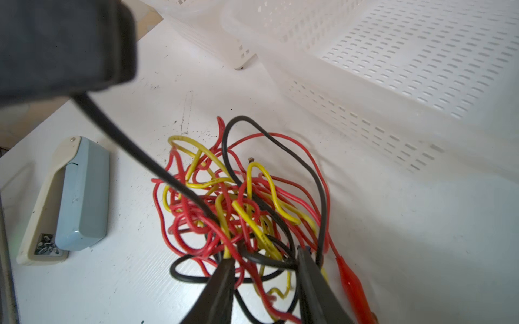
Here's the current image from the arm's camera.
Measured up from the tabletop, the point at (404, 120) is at 10 cm.
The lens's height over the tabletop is 18 cm.
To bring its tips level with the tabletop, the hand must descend 8 cm.
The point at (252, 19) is 9 cm above the tabletop.
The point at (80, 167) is 3 cm above the tabletop.
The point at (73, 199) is 3 cm above the tabletop.
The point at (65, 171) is 4 cm above the tabletop.
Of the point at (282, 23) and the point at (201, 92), the point at (201, 92) is lower.
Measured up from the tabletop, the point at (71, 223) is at 3 cm.
